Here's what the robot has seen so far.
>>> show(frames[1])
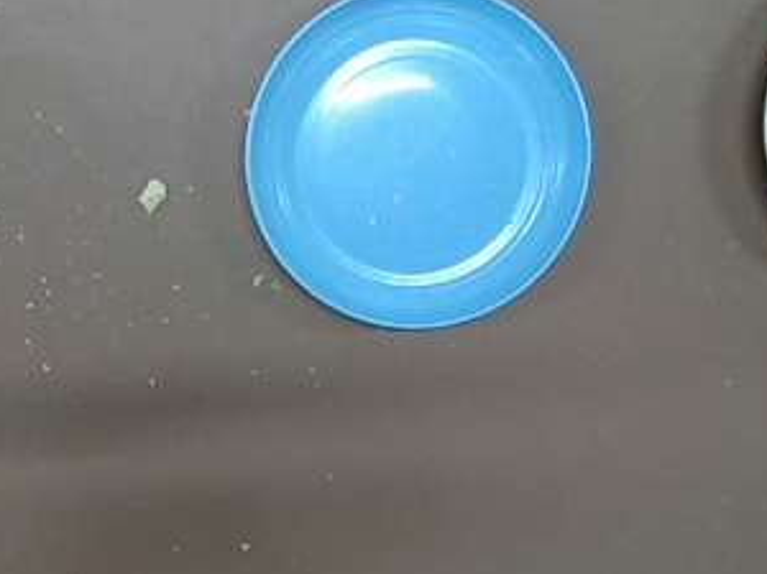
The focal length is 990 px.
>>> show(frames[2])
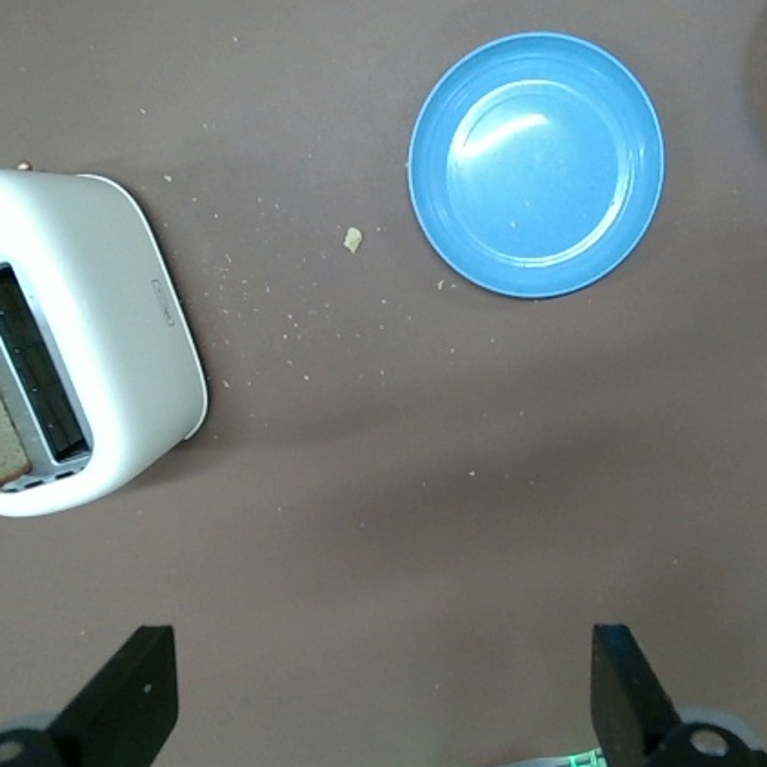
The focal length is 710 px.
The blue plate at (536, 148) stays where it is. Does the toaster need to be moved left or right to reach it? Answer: right
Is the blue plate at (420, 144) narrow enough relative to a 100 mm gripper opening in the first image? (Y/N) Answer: N
